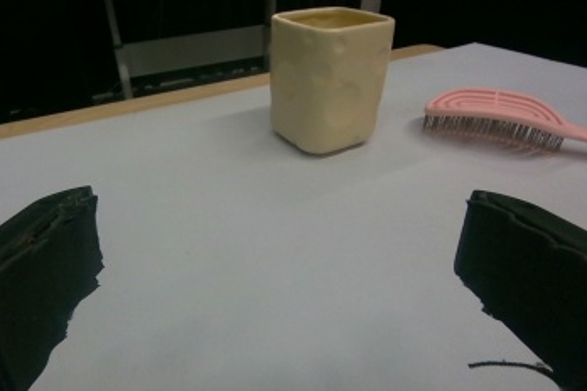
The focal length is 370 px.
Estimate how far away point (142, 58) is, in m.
1.69
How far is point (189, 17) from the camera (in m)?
1.73
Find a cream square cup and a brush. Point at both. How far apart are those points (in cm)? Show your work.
Cream square cup: at (331, 41), depth ≈ 27.3 cm
Brush: at (491, 115), depth ≈ 33.8 cm
Gap in the image plane ≈ 17.0 cm
Depth gap = 33.8 - 27.3 = 6.5 cm
Straight-line distance = √(gap in the image plane² + depth gap²) = √(17.0² + 6.5²) = 18.2 cm
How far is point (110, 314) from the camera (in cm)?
20.4
